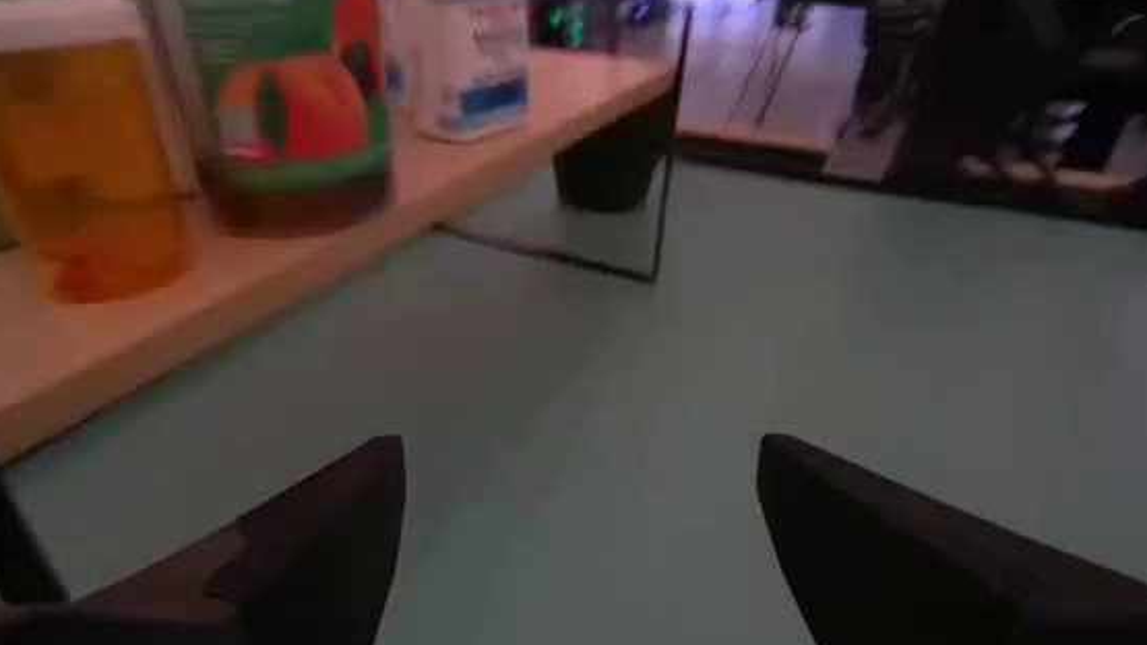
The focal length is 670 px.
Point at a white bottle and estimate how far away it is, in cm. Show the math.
Location: (463, 34)
Endpoints: (410, 56), (528, 56)
Apparent span = 528 - 410 = 118 px
Physical span ≈ 5.0 cm
Distance = focal length × physical span / apparent span = 670 × 5.0 / 118 = 28.4 cm
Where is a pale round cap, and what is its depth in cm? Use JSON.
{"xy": [46, 21], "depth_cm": 14.5}
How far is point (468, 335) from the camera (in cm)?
42.7
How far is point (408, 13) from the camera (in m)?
0.262
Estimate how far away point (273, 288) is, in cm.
19.2
